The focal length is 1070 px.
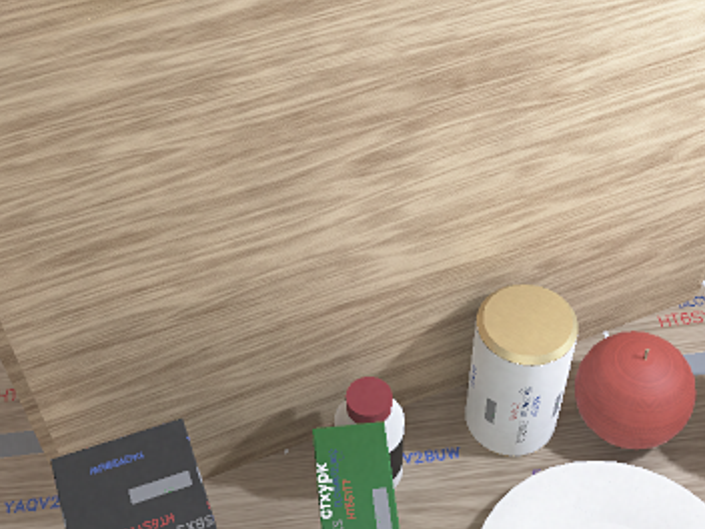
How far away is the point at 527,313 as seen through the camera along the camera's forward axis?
69.9 centimetres

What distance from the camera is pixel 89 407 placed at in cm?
65.0

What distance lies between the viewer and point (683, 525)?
2.362 feet

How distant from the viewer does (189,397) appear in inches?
26.91

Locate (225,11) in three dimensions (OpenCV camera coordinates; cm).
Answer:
(-5.7, -11.3, 48.2)

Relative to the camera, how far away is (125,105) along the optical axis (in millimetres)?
498

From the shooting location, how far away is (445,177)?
2.055 ft

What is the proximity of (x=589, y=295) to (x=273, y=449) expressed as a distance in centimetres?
25.7

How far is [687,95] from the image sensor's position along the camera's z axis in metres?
0.661

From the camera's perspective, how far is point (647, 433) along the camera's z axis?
726 mm

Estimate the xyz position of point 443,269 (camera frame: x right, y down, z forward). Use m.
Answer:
(0.059, 0.003, 0.692)

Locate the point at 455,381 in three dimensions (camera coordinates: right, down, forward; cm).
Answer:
(7.7, 8.8, 80.3)

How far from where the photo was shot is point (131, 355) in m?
0.630
